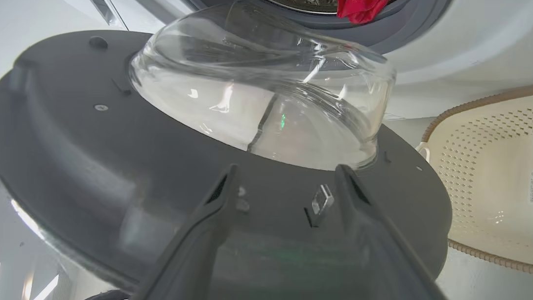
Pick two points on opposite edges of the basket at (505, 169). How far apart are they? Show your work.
True size ≈ 24.1 cm
Edge pixels: (505, 92), (505, 266)
Size in the image = 266 - 92 = 174 px
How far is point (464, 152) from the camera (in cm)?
41.1
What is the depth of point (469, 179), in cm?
41.1
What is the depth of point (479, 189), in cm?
41.4
